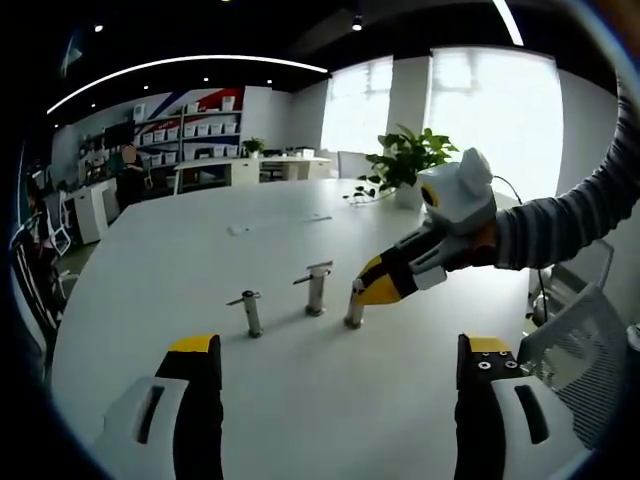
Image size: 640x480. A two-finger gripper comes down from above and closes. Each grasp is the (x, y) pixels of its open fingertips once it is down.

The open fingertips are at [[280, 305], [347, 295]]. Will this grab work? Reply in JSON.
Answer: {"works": false, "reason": "slips"}

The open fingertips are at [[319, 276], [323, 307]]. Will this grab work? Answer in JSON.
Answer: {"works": true}

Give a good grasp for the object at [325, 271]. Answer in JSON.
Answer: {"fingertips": [[280, 296], [340, 286]]}

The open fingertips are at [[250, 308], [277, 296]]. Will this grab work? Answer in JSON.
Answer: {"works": false, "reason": "finger_hits_object"}

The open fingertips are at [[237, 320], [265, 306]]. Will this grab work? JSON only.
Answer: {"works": true}

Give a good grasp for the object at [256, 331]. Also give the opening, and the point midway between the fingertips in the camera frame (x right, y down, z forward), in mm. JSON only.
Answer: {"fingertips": [[236, 325], [267, 303]], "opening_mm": 49, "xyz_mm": [-92, 78, 218]}

